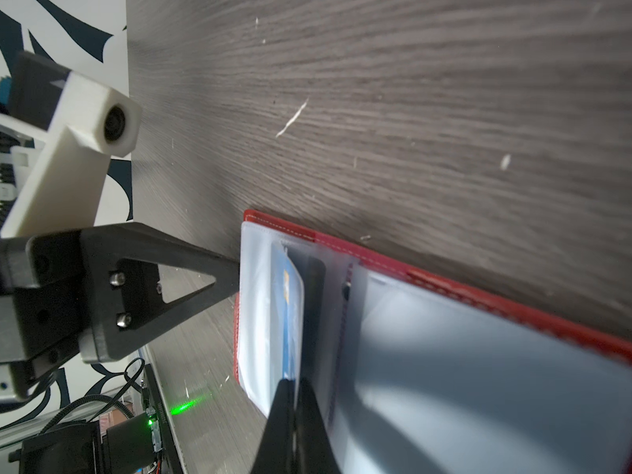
Along the camera's viewing axis, the blue card located at [292, 319] is eleven centimetres out.
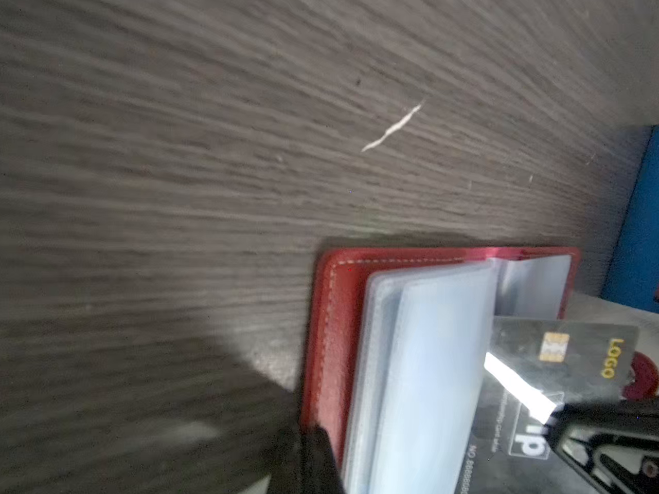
Along the camera's viewing axis, the blue stand located at [650, 226] is twenty-three centimetres out.
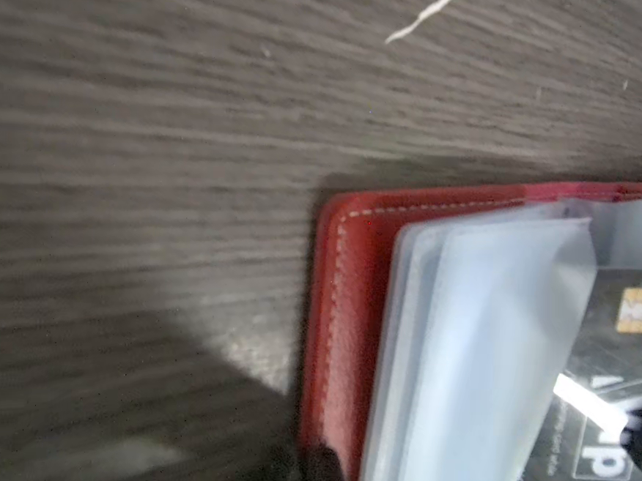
Along the camera's viewing axis, the spot at pixel [131, 104] is six centimetres out.
